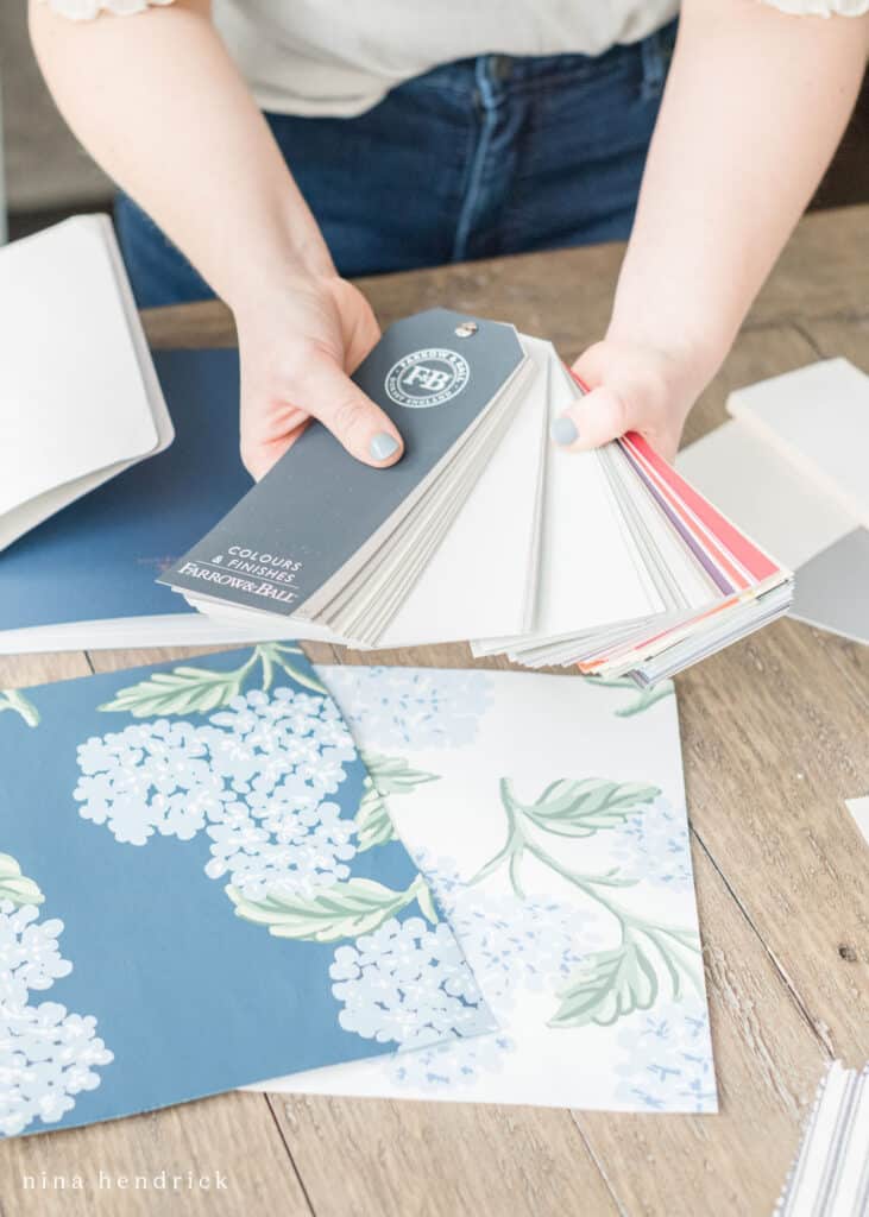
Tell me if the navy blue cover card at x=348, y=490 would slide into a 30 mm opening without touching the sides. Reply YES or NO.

NO.

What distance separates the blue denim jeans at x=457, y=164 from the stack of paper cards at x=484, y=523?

408 mm.

